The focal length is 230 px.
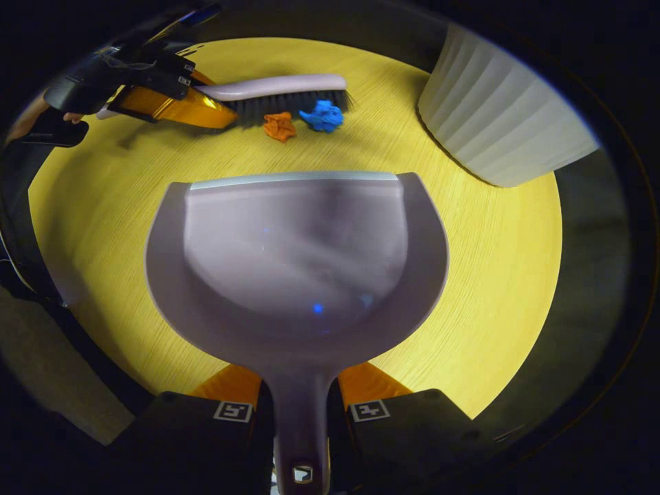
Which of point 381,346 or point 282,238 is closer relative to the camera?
point 381,346

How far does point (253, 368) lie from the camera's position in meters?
0.098

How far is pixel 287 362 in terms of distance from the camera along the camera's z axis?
0.358 ft

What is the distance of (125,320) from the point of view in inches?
5.61

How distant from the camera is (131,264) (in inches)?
6.14

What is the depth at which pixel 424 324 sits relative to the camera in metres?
0.175

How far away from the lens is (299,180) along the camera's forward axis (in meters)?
0.169

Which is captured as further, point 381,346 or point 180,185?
point 180,185

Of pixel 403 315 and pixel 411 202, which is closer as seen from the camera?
pixel 403 315

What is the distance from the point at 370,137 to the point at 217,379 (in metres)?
0.265

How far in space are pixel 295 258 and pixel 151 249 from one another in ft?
0.363

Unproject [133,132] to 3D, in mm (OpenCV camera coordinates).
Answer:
(-283, -205, 183)

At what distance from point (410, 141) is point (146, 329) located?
360mm

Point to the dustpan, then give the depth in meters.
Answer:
[297,254], 0.167 meters

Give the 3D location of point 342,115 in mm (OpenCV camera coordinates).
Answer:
(20, -164, 202)

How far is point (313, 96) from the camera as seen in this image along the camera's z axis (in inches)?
6.93

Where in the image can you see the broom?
[282, 93]

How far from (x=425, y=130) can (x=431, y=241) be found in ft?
0.580

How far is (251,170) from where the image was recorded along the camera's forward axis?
18.3 centimetres
